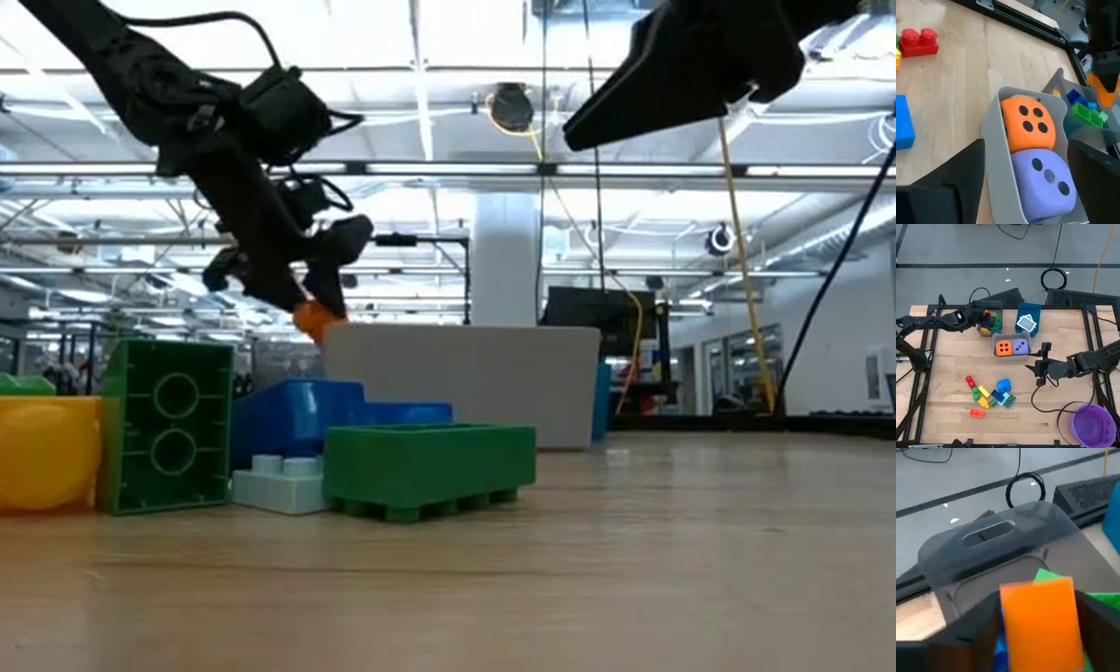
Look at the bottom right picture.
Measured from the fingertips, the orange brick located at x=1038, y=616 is 2.6 cm away.
